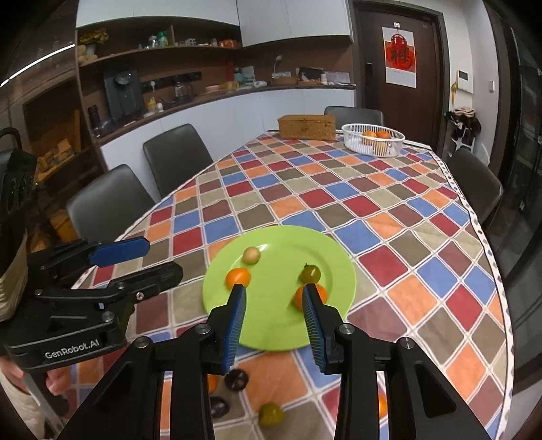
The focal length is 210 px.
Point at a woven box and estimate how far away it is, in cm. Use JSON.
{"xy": [315, 127], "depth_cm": 81.1}
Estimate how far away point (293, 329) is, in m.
0.234
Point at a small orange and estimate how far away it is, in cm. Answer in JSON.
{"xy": [240, 275], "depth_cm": 28.7}
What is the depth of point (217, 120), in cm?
132.3
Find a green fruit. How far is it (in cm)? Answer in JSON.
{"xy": [311, 274], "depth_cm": 27.8}
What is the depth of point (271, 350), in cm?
20.9
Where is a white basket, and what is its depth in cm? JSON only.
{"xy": [356, 141], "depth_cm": 67.6}
